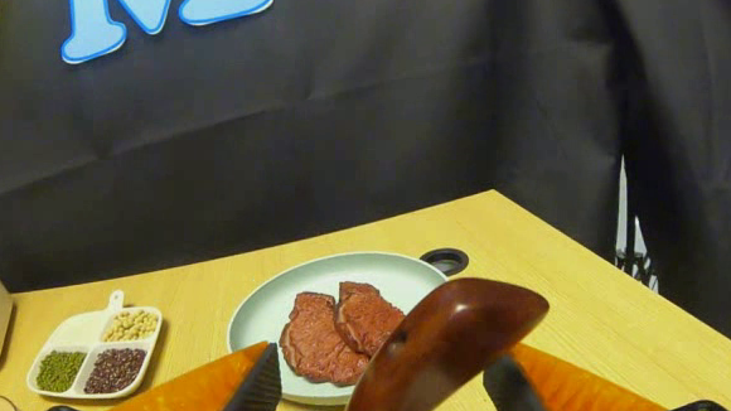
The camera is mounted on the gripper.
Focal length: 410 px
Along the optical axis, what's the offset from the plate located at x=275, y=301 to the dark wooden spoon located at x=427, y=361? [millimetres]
-281 mm
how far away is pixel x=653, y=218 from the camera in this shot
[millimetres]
606 mm
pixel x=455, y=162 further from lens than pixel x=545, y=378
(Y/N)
Y
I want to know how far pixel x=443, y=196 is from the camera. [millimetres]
649 mm
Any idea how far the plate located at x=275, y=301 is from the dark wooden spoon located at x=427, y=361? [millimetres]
304 mm
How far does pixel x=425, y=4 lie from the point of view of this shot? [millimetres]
557 mm
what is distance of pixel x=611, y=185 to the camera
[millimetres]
649 mm
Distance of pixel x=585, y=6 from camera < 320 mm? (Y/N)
N
